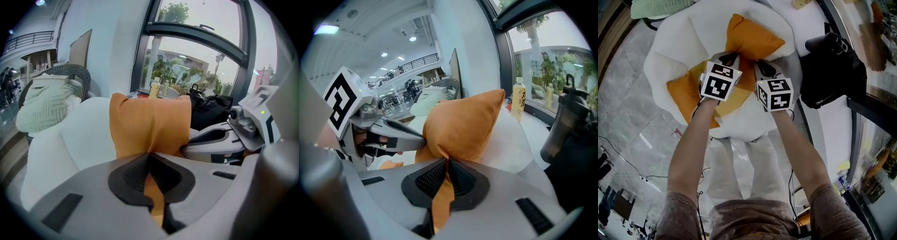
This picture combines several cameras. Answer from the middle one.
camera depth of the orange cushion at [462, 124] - 0.106 meters
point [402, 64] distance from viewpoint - 4.316 meters
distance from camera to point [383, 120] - 0.103 meters
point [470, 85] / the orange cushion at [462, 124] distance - 0.506 meters
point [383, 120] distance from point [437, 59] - 6.847 meters
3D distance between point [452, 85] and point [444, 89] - 0.105 meters
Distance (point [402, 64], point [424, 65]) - 1.984 meters
